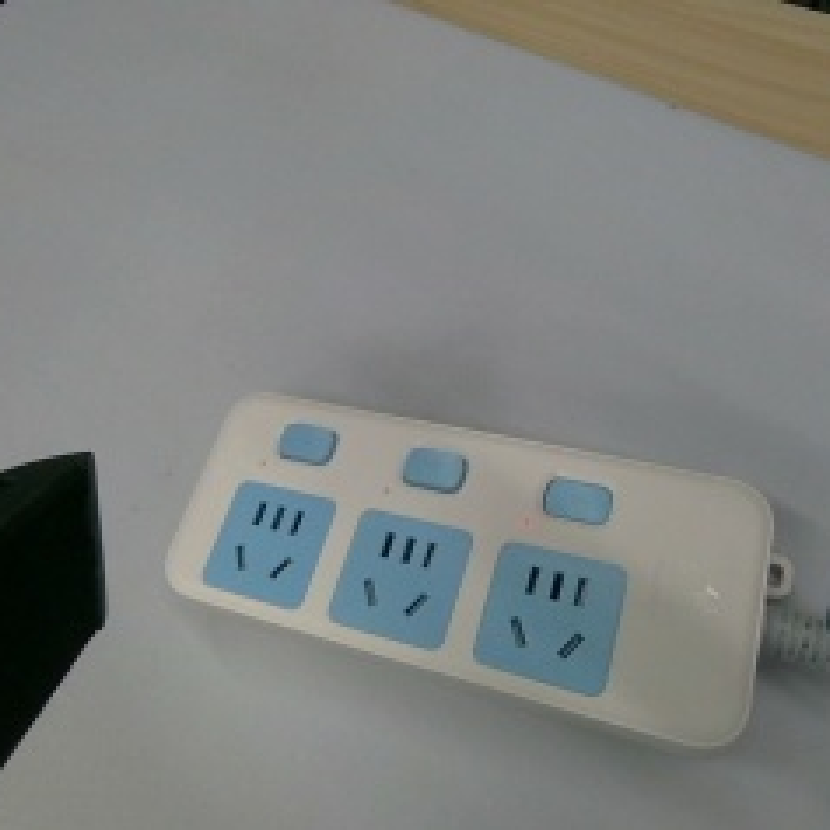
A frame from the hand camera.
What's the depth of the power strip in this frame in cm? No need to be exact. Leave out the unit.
20
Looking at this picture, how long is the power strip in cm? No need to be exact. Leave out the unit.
16
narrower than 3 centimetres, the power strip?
no
